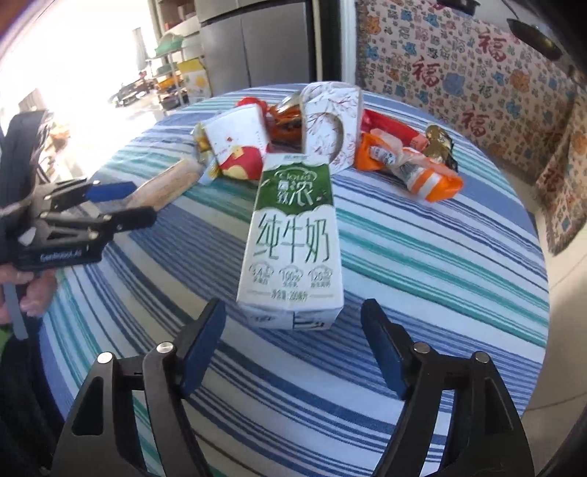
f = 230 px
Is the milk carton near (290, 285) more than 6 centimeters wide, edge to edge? no
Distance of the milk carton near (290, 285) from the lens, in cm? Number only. 10.4
